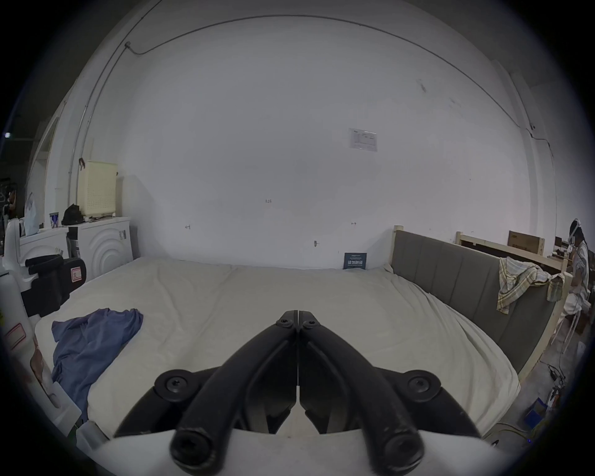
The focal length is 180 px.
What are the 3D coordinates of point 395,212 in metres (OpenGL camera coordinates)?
(0.756, 0.200, -1.221)

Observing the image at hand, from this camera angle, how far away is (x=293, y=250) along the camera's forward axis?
4.090ft

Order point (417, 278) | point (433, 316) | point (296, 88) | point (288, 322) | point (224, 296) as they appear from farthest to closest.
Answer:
point (296, 88), point (417, 278), point (224, 296), point (433, 316), point (288, 322)

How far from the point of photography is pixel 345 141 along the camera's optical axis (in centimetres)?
112.5

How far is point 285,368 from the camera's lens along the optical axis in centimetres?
7.6

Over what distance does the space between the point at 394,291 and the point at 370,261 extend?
1.584ft

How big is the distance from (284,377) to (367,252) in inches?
51.34

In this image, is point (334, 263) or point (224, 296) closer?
point (224, 296)

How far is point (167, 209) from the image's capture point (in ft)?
3.837

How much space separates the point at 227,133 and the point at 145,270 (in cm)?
111.7

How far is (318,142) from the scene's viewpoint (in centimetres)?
112.3

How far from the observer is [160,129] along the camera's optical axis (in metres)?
1.035

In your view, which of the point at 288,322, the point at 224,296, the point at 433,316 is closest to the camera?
the point at 288,322

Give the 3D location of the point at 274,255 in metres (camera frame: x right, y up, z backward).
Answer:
(-0.167, -0.125, -1.250)

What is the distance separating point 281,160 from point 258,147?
0.196 m

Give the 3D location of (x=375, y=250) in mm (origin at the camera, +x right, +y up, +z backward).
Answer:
(593, -91, -1263)

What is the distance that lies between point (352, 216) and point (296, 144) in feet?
2.132

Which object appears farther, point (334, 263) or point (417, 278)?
point (334, 263)

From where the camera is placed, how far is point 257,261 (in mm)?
1253

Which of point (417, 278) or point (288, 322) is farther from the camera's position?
point (417, 278)

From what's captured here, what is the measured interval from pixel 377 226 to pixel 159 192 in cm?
177.7

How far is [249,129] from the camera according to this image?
3.575 ft

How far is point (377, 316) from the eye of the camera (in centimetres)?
61.9
